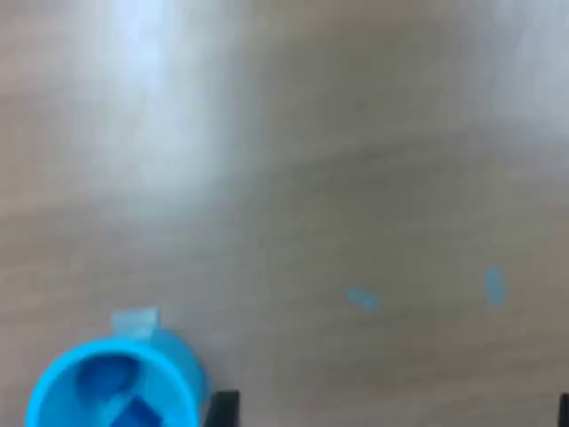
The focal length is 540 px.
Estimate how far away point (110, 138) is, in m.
0.377
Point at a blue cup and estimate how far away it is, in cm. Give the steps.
Location: (116, 391)
Edges: (47, 368), (203, 368)
Size in pixels = 203 − 47 = 156 px
Physical size ≈ 10.3 cm
Distance from the camera = focal length × physical size ÷ size in pixels = 540 × 10.3 ÷ 156 = 35.7 cm
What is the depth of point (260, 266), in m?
0.382
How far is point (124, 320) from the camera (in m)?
0.382
